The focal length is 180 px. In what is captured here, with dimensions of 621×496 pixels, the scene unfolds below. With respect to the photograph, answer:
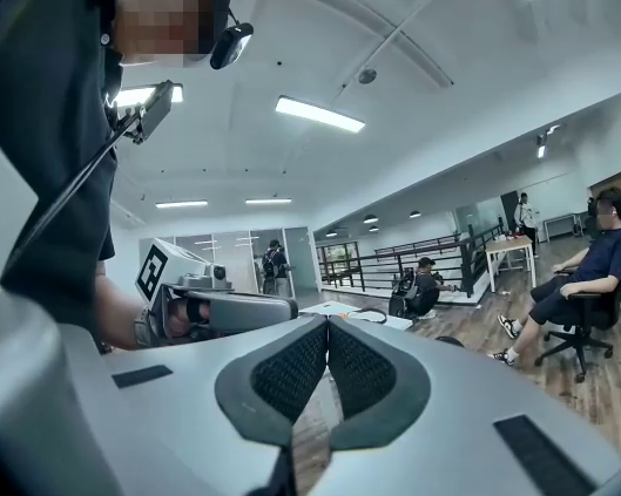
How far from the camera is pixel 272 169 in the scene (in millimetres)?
4268

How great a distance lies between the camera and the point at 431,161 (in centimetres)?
225.3

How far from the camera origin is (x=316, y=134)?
3.12m

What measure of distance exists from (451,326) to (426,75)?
136.50 inches

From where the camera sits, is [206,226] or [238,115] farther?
[206,226]

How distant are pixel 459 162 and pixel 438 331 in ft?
7.74

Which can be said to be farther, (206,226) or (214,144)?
(206,226)

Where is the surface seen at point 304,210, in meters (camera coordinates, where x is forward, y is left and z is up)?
(5.675, 0.201, 1.221)

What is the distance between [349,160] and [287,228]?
2738mm

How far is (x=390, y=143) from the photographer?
2.88 m

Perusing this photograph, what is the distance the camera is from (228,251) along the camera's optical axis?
481.0 cm

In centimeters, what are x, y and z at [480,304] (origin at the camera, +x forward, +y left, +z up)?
(191.0, -246.7, -91.8)

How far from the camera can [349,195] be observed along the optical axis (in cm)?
422.5

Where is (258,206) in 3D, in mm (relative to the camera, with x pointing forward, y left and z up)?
(5160, 1569, 1213)

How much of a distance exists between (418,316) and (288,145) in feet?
13.14

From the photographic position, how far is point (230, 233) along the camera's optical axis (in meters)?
4.86

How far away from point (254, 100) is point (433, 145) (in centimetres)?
296.2

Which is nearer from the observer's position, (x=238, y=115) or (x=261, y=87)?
(x=261, y=87)

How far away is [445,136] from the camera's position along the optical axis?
6.356 ft

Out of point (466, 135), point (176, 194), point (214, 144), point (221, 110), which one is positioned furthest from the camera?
point (176, 194)

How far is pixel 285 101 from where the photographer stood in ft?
4.76

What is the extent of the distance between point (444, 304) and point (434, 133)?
9.302ft

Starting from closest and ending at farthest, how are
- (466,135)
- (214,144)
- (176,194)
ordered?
1. (466,135)
2. (214,144)
3. (176,194)
